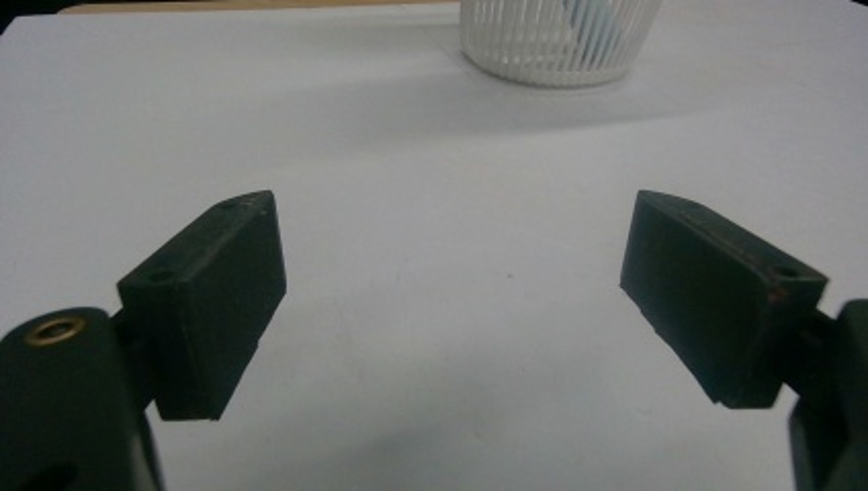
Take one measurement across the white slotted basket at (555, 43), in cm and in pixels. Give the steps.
Actual size ≈ 11.7 cm
Edge pixels: (461, 42), (641, 42)
Size in pixels = 641 - 461 = 180 px
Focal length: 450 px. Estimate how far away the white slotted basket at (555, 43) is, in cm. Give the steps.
Depth = focal length · actual size / size in pixels = 450 · 11.7 / 180 = 29.2 cm
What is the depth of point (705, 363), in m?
0.080
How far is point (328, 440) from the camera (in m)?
0.118
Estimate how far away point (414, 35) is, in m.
0.342
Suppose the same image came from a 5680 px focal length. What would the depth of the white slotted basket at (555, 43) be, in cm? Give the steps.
Depth = focal length · actual size / size in pixels = 5680 · 11.7 / 180 = 369.2 cm
